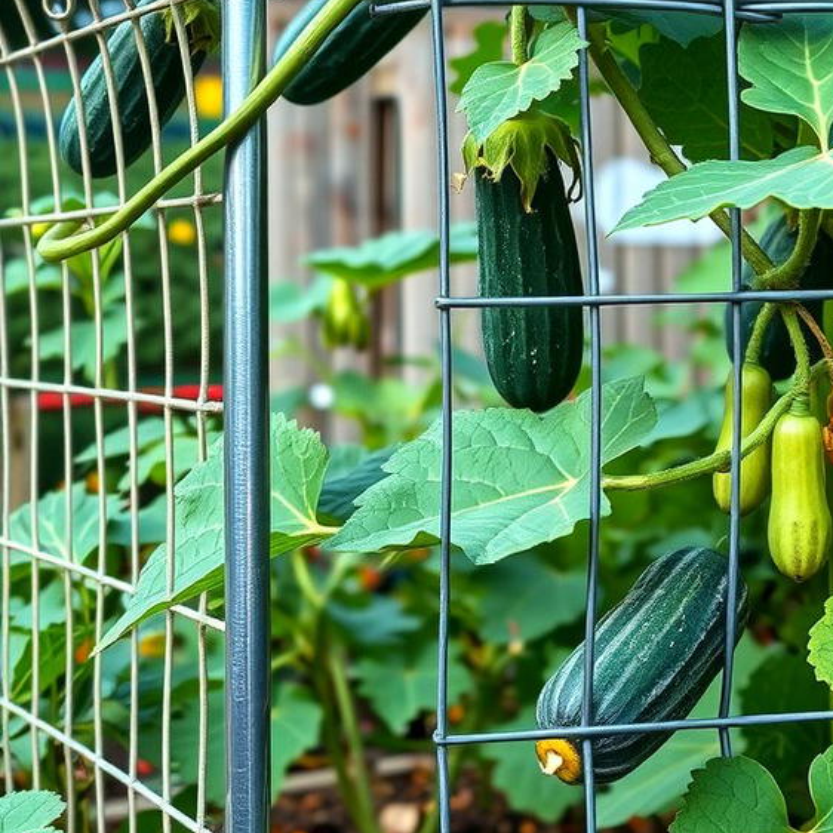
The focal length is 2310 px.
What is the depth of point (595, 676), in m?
1.232
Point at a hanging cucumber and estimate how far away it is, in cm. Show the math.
Pixel: (526, 258)
Opposite edges: (520, 116), (535, 409)
Apparent size = sqrt((535 - 520)^2 + (409 - 116)^2) = 293 px
Real size: about 16.3 cm
Distance = focal length * real size / apparent size = 2310 * 16.3 / 293 = 128.5 cm
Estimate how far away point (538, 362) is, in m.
1.296
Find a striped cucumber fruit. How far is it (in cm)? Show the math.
Pixel: (642, 664)
Opposite edges: (556, 774), (725, 561)
Apparent size = sqrt((725 - 556)^2 + (774 - 561)^2) = 272 px
Real size: about 14.6 cm
Distance = focal length * real size / apparent size = 2310 * 14.6 / 272 = 124.0 cm
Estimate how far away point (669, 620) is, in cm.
124.4
